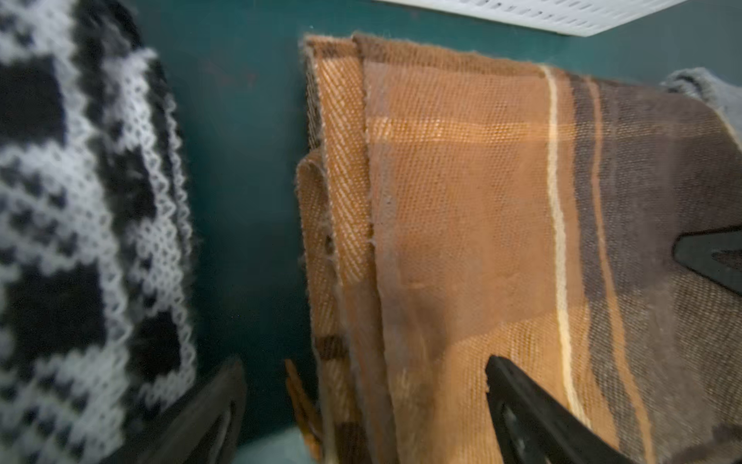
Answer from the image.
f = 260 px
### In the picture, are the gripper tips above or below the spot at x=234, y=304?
below

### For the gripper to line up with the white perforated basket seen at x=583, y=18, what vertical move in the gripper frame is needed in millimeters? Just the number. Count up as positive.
+125

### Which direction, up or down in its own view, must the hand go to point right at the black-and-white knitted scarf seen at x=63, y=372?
up

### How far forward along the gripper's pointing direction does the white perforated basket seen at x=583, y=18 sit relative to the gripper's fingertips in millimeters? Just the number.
142

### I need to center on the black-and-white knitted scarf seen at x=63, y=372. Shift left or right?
left

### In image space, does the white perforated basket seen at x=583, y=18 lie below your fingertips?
no

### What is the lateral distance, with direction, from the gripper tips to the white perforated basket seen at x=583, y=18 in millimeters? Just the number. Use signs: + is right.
+138

